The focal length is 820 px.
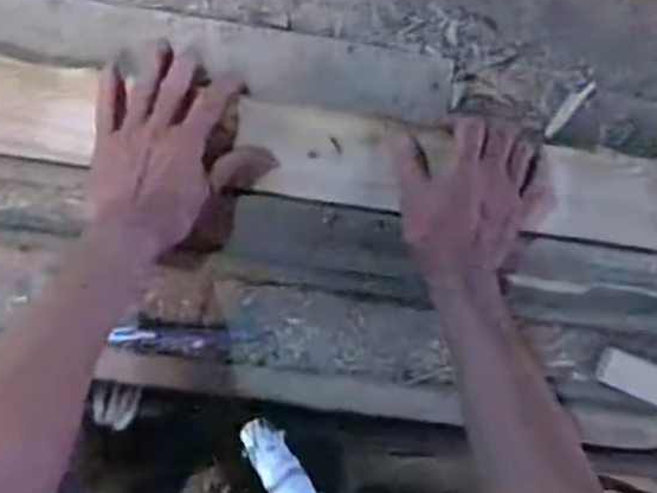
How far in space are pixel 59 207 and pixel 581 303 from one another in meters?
0.44

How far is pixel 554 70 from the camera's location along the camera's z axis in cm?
73.5

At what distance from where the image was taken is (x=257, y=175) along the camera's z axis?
0.68 m

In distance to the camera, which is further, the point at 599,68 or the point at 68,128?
the point at 599,68

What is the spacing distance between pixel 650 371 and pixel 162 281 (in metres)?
0.42

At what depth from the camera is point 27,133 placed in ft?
2.10

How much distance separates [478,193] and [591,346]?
0.584 ft

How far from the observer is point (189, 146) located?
0.64 m

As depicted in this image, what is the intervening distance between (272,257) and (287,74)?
6.10 inches

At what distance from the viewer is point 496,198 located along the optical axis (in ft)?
2.19

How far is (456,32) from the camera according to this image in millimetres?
728

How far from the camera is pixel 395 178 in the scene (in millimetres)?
680

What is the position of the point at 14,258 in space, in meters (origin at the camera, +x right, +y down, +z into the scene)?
(-0.250, 0.010, 0.640)

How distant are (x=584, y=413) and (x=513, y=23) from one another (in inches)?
13.65

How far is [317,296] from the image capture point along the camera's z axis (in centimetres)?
69.0

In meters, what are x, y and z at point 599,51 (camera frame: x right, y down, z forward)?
(0.240, -0.174, 0.737)

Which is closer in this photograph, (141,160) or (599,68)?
(141,160)

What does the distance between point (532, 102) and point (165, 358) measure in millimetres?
388

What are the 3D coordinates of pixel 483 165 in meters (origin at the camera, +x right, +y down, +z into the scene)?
(0.124, -0.066, 0.665)

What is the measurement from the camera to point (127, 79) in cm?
66.1

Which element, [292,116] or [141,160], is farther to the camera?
[292,116]
